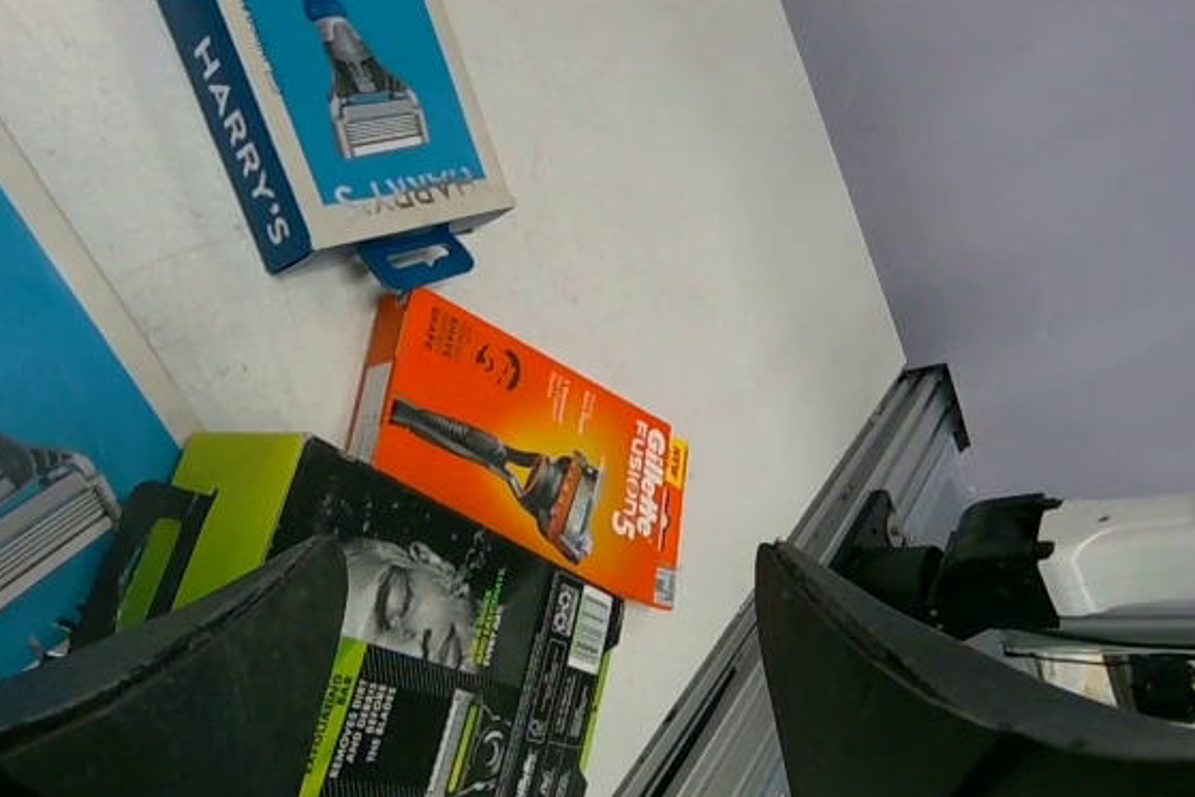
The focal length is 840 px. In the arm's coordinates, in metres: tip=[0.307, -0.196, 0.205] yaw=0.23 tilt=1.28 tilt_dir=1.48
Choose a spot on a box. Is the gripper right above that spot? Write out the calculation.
Box: pixel (469, 415)
Spot straight below the gripper: (153, 604)
Gap right in the picture ~ 0.108 m
Gap up in the picture ~ 0.086 m
Picture right, in the arm's axes = (cos(yaw), sin(yaw)) = (cos(0.23), sin(0.23)) = (0.974, 0.228)
Picture up, in the arm's axes = (-sin(yaw), cos(yaw)) = (-0.228, 0.974)
Move = gap right * picture right + gap up * picture up = 0.108 * (0.974, 0.228) + 0.086 * (-0.228, 0.974) = (0.086, 0.108) m
Goal = tip + move = (0.307, -0.196) + (0.086, 0.108) = (0.393, -0.088) m
Distance to move = sqrt(0.086**2 + 0.108**2) = 0.138 m
Lined up (within 0.02 m)? 0.138 >= 0.02, so no
